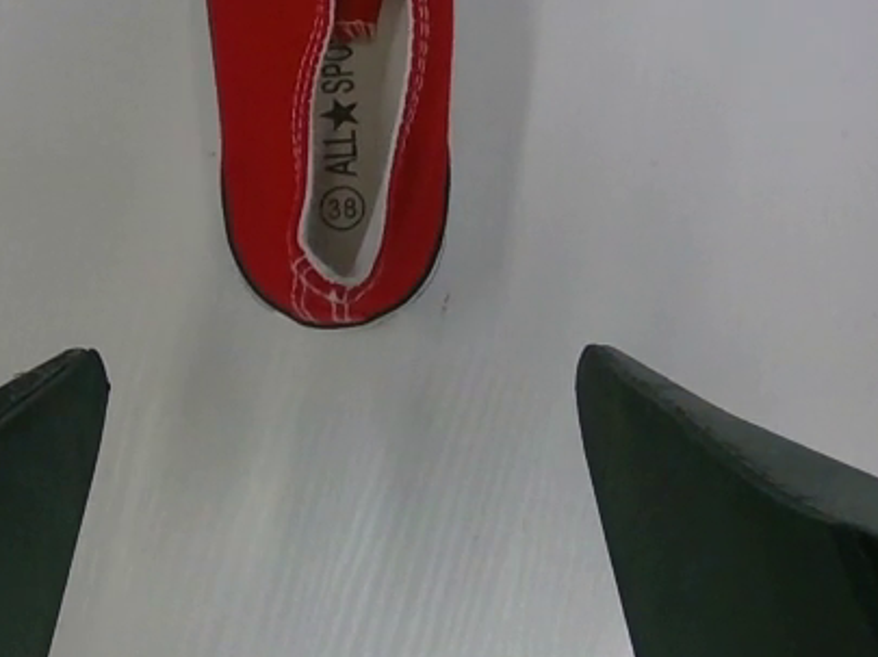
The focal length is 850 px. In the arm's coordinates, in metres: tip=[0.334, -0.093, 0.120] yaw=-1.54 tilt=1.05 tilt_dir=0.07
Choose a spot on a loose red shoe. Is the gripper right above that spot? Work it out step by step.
Loose red shoe: at (332, 22)
Going straight down, the gripper lands at: (367, 386)
Offset right in the image ≈ -0.006 m
Offset up in the image ≈ 0.096 m
Image right, in the arm's axes = (cos(yaw), sin(yaw)) = (cos(-1.54), sin(-1.54)) = (0.031, -1.000)
Image up, in the arm's axes = (-sin(yaw), cos(yaw)) = (1.000, 0.031)
Move = offset right × image right + offset up × image up = -0.006 × (0.031, -1.000) + 0.096 × (1.000, 0.031) = (0.096, 0.009) m
Target = tip + move = (0.334, -0.093) + (0.096, 0.009) = (0.430, -0.084) m
Length of the move = √(0.096² + 0.009²) = 0.096 m
Lined up (within 0.02 m)? 0.096 ≥ 0.02, so no
